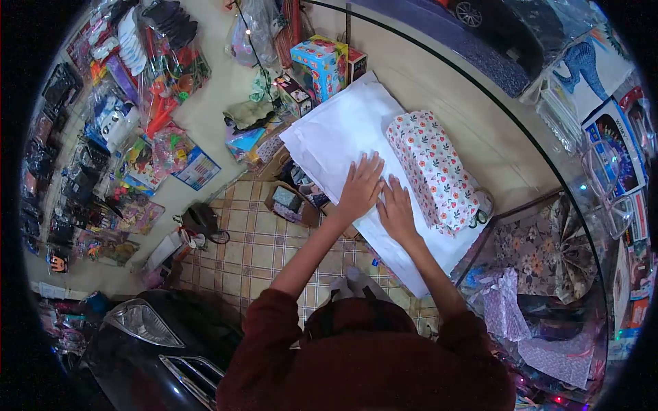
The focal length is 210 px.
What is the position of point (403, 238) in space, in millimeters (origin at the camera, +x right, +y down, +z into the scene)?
(128, 73, 428)

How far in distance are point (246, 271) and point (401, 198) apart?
1.36m

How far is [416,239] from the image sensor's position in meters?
0.43

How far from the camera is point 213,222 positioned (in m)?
1.46

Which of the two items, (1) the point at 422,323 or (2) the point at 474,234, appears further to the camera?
(1) the point at 422,323

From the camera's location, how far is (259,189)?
155.8cm

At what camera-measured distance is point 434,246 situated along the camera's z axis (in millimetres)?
493

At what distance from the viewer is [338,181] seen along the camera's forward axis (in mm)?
501

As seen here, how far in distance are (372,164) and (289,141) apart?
215 millimetres

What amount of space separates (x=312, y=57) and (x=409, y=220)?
434mm

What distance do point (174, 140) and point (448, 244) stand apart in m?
1.30

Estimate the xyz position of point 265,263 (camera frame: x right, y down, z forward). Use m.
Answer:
(-0.562, 0.436, 1.418)

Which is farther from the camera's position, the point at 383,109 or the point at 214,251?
the point at 214,251

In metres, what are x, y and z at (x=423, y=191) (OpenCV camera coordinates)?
(0.179, -0.027, 0.442)

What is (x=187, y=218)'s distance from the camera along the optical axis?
1.28m

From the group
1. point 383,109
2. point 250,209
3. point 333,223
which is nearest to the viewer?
point 333,223

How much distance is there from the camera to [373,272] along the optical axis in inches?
56.88

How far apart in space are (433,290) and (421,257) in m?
0.08

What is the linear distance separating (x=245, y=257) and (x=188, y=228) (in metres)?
0.52

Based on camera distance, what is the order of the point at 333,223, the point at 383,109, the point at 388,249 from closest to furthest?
the point at 333,223
the point at 388,249
the point at 383,109

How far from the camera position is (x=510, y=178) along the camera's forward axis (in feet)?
1.30

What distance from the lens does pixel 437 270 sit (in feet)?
1.31

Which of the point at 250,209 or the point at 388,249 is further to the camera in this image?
the point at 250,209
